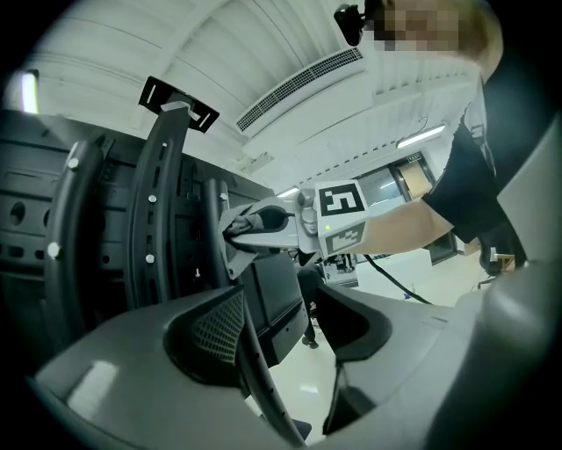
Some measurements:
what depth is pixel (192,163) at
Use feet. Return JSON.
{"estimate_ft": 1.1}
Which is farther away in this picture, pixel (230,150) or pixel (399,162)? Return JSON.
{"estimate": "pixel (399,162)"}
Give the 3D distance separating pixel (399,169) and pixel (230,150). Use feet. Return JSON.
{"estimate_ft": 13.0}
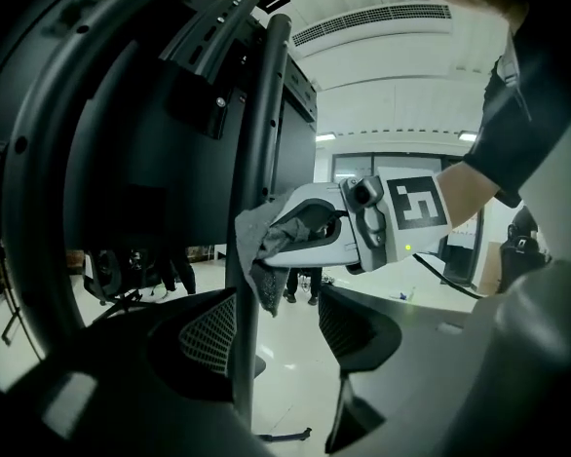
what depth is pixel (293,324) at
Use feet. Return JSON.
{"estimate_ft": 4.5}
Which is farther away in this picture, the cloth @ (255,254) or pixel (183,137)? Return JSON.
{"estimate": "pixel (183,137)"}
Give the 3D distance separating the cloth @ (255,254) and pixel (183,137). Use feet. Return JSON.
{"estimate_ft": 0.6}
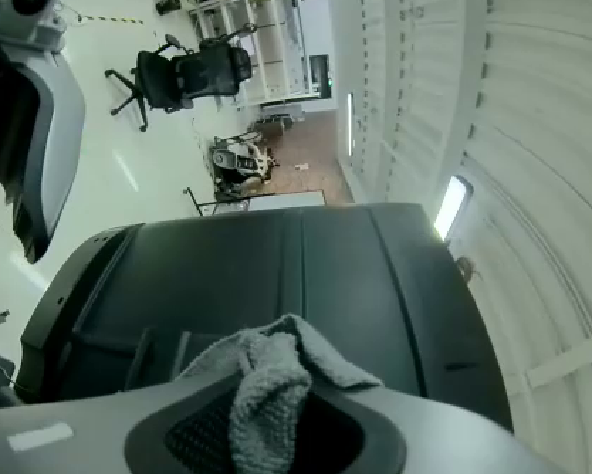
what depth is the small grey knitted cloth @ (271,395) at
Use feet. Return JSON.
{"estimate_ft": 0.2}
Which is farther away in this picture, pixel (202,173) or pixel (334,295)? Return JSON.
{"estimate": "pixel (202,173)"}
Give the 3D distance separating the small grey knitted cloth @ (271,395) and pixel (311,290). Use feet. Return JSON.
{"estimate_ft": 0.6}
